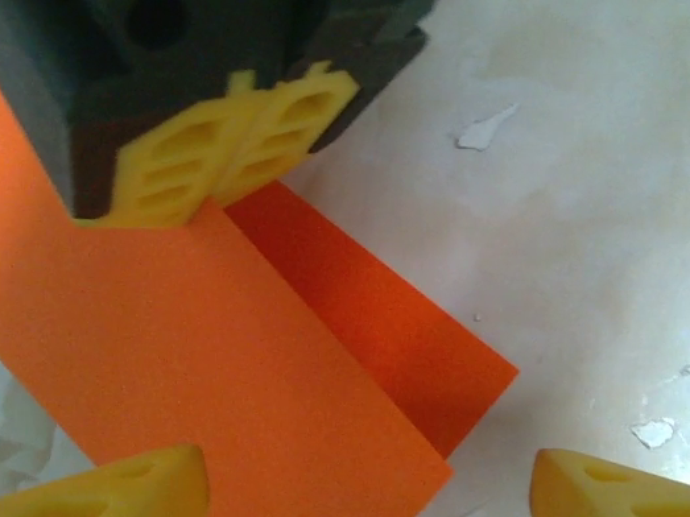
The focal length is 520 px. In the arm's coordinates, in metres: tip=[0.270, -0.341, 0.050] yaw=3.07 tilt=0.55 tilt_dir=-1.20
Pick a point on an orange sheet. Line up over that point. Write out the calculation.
Orange sheet: pixel (155, 339)
Where the gripper would land: (388, 449)
Offset right in the image ≈ -0.051 m
Offset up in the image ≈ 0.023 m
Image right, in the arm's axes = (cos(yaw), sin(yaw)) = (cos(3.07), sin(3.07)) = (-0.997, 0.072)
Image up, in the arm's axes = (-sin(yaw), cos(yaw)) = (-0.072, -0.997)
Move = offset right × image right + offset up × image up = -0.051 × (-0.997, 0.072) + 0.023 × (-0.072, -0.997) = (0.049, -0.027) m
Target = tip + move = (0.270, -0.341) + (0.049, -0.027) = (0.319, -0.368) m
Distance to move = √(0.049² + (-0.027)²) = 0.056 m
Lined up already (within 0.02 m)? 0.056 ≥ 0.02, so no
